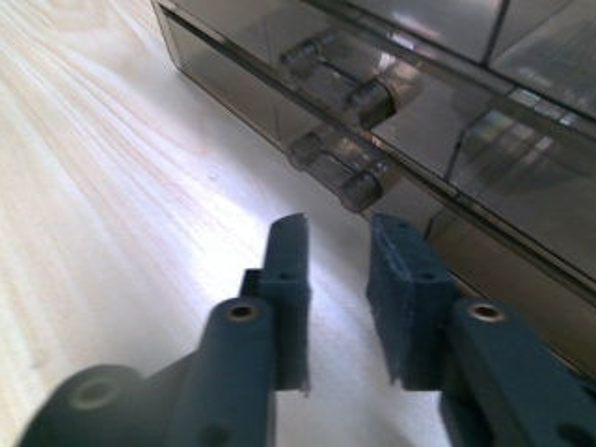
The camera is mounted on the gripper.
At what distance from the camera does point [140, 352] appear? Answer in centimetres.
Maybe 12 centimetres.
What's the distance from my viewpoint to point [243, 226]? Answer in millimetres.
Estimated at 143 millimetres.
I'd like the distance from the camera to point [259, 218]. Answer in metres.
About 0.14 metres from the camera.
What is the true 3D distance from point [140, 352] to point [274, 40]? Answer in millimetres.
103 millimetres or so.
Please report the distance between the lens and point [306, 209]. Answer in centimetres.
Depth: 15 centimetres.
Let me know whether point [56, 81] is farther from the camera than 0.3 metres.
no
